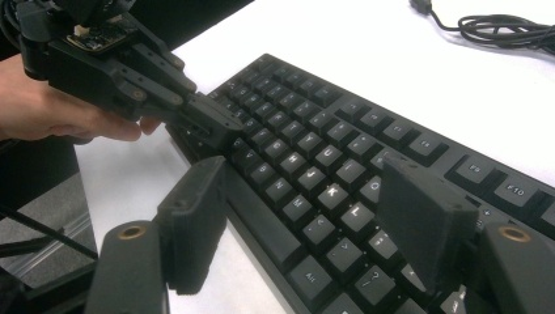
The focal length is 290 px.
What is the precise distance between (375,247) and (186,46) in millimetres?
393

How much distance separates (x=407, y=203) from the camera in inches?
3.24

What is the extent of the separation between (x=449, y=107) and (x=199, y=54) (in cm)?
31.2

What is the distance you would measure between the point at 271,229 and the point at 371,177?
0.214 ft

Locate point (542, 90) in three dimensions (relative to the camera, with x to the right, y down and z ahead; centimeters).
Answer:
(17.9, -4.5, 19.0)

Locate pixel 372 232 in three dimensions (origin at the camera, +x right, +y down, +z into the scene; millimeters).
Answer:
(49, 38, 145)

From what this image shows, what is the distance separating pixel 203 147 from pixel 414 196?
0.180 meters

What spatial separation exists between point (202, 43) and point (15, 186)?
1.258 metres

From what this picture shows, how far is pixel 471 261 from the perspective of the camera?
0.066m

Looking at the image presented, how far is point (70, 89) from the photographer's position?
168mm

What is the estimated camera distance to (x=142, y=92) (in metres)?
0.175

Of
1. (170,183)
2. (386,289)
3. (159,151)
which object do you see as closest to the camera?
(386,289)

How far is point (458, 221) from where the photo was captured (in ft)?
0.219

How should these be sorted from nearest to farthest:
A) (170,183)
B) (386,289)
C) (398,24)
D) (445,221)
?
(445,221)
(386,289)
(170,183)
(398,24)

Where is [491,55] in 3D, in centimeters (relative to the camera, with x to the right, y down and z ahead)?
(17.1, -8.1, 22.5)

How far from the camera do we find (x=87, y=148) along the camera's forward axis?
314 mm

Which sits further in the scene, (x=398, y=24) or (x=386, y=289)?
(x=398, y=24)

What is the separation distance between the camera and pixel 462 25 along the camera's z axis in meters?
0.245

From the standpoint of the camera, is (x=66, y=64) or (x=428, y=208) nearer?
(x=428, y=208)

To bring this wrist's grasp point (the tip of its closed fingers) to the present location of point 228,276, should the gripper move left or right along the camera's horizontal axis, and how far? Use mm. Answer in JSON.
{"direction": "left", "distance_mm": 38}

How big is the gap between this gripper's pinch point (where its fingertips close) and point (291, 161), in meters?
0.075

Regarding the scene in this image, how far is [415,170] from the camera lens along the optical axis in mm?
85

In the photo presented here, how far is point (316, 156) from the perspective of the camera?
0.183 meters

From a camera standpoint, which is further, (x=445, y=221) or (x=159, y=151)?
(x=159, y=151)

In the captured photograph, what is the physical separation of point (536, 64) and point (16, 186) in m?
1.594

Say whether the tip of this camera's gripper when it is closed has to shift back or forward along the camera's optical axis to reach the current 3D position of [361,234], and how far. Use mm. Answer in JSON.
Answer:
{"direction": "forward", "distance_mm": 31}

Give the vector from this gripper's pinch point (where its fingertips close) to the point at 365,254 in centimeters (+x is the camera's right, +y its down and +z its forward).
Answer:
(3.5, 4.2, 2.9)
